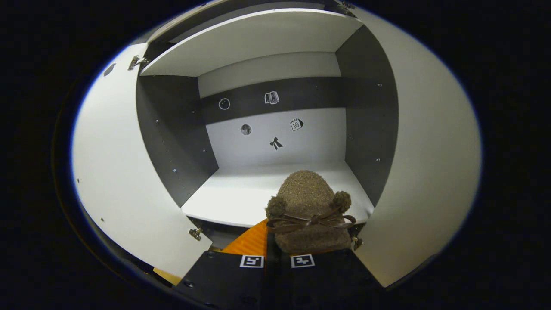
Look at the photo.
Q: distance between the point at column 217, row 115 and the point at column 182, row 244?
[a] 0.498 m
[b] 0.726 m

a

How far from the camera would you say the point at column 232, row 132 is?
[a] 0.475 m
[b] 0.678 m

a

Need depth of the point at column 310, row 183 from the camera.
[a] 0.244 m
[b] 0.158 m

b

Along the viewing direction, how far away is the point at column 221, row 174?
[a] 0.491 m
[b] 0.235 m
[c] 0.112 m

a

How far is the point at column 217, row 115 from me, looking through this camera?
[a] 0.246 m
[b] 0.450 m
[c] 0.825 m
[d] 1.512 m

b

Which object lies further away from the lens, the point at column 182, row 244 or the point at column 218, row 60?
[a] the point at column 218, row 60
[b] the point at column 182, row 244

a

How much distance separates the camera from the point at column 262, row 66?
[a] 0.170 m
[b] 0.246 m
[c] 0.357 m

c

